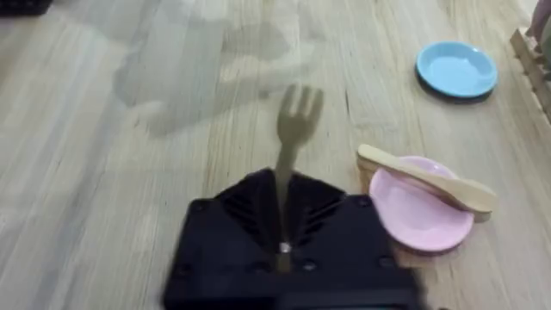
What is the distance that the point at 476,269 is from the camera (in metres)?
0.23

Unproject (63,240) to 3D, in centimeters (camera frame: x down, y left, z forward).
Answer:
(7.3, 17.4, 25.4)

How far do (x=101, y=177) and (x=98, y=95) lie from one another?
104 mm

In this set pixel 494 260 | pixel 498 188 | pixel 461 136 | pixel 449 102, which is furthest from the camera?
pixel 449 102

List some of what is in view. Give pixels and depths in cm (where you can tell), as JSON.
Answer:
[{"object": "wooden fork", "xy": [298, 120]}, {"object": "pink plate", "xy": [417, 213], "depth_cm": 24.7}, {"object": "wooden spoon", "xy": [427, 179], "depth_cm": 25.0}]

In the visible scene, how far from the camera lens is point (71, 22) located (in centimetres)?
40.4

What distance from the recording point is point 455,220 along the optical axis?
24.0 centimetres

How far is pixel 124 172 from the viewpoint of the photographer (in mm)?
285

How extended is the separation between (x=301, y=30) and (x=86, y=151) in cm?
26.7

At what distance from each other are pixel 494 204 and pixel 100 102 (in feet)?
1.23

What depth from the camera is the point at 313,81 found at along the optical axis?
0.33 meters

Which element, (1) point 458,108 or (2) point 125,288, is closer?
(2) point 125,288

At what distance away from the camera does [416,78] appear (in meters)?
0.33

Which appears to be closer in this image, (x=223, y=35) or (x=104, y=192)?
(x=104, y=192)

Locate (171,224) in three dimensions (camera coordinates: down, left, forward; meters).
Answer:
(0.060, 0.088, 0.257)

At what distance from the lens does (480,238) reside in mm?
241

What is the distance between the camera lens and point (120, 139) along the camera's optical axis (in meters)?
0.30

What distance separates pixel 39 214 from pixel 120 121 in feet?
0.35
